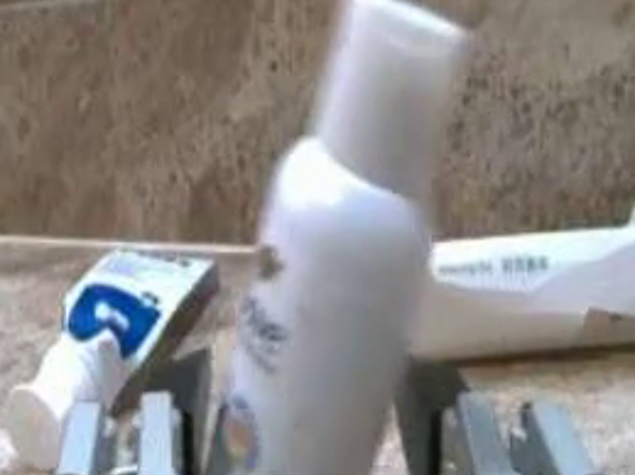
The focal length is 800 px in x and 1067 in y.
Compared with pixel (319,162), pixel (538,331) is farther from the lens by 16.1cm.
From the viewpoint of this photo, the flattened white tube at (587,263) is 33.1cm away.
The camera depth at the small white bottle at (317,248) is 17.2cm.
The estimated depth of pixel (557,113) from the camera is 40.9cm.
Pixel (89,77) and pixel (621,40) differ in depth, and the closer of them is pixel (621,40).
Measured from the camera, pixel (163,324) is 37.0cm away.
